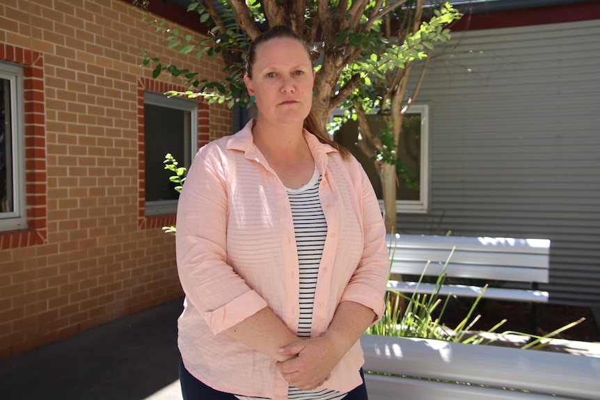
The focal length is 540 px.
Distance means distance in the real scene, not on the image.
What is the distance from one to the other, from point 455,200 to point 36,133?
518 cm

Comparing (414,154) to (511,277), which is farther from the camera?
(414,154)

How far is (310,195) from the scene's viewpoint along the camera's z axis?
1.81 metres

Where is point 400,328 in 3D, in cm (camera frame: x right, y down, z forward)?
(67, 85, 356)

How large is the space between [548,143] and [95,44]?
5527 mm

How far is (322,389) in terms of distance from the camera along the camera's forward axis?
171 cm

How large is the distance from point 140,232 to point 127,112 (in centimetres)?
134

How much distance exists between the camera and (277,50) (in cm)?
180

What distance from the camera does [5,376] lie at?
13.8ft

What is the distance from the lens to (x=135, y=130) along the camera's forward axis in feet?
19.7

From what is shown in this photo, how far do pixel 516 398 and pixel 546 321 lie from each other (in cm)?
471

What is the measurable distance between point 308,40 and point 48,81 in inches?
115

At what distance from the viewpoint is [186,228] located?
1.62 meters

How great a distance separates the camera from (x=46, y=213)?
4.88 metres

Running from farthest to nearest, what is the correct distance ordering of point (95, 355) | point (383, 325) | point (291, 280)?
point (95, 355) > point (383, 325) > point (291, 280)

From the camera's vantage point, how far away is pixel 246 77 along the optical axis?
1901mm

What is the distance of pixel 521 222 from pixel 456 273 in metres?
2.43

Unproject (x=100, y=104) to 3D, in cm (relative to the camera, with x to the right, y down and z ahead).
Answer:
(-204, -98, 548)

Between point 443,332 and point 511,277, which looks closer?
point 443,332

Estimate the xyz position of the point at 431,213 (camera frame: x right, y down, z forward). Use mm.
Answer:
(1812, 183, 7410)

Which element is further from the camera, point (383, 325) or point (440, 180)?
point (440, 180)

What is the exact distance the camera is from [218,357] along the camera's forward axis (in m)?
1.65

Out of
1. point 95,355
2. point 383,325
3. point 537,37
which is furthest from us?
point 537,37
